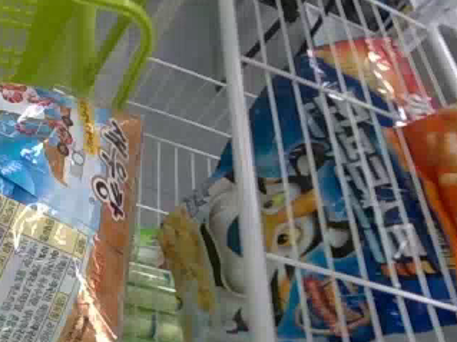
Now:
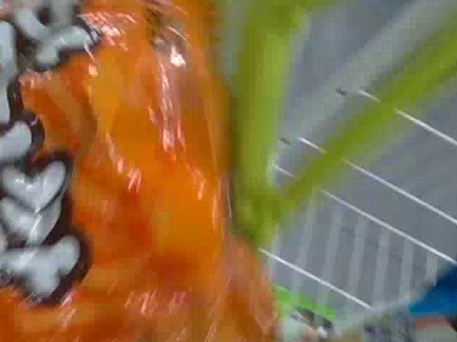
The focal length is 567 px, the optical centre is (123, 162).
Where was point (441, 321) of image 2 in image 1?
[221, 177]
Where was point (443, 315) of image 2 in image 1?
[221, 175]
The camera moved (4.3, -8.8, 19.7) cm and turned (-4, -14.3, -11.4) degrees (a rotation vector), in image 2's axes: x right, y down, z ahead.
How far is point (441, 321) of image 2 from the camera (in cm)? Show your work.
Same point in image 1: (221, 177)
Lens distortion: small
Without the rotation = (221, 177) rotated by (4, 14.3, 11.4) degrees = (374, 172)
Shift in y = 172 − 321 = -149 px
Pixels from centre = 172 − 162 = 10 px
Depth = (focal length × move down − pixels from centre × move ahead) ÷ shift = (567 × (-8.8) − 10 × 19.7) ÷ (-149) = (-4989.6 − 197) ÷ (-149) = -5186.6 ÷ (-149) = 34.8 cm
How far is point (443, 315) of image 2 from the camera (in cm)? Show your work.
Same point in image 1: (221, 175)
Lens distortion: small
Without the rotation = (221, 175) rotated by (4, 14.3, 11.4) degrees = (375, 170)
Shift in y = 170 − 315 = -145 px
Pixels from centre = 170 − 162 = 8 px
Depth = (focal length × move down − pixels from centre × move ahead) ÷ shift = (567 × (-8.8) − 8 × 19.7) ÷ (-145) = (-4989.6 − 157.6) ÷ (-145) = -5147.2 ÷ (-145) = 35.5 cm
